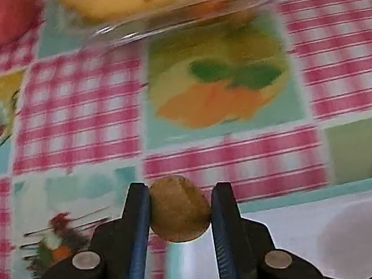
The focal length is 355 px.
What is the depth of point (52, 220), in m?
0.249
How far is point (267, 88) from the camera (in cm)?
24.6
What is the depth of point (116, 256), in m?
0.078
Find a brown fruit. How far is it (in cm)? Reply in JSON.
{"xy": [179, 208], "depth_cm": 11.3}
